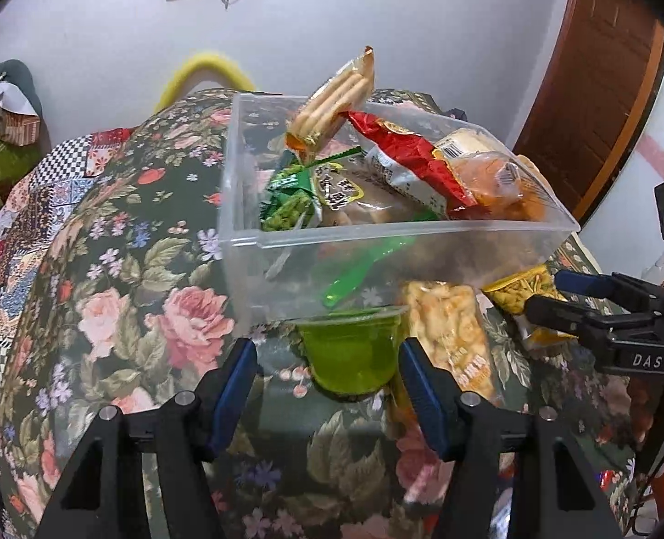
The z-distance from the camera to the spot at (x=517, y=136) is 1640mm.
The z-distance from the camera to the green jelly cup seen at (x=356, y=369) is 126mm.
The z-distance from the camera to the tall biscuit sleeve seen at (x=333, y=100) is 164mm.
